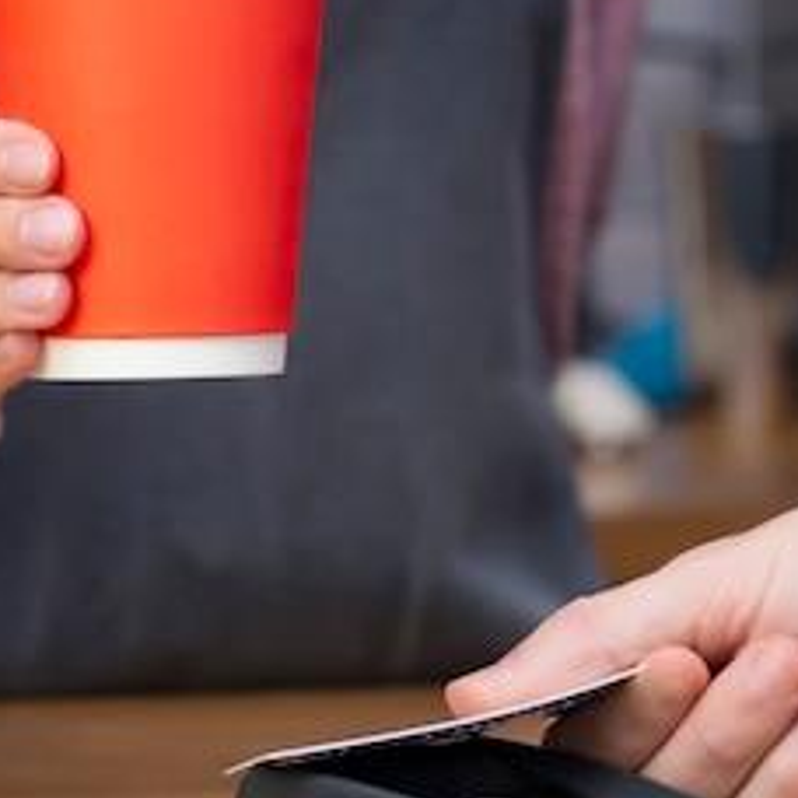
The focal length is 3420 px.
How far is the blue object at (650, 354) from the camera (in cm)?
266.0
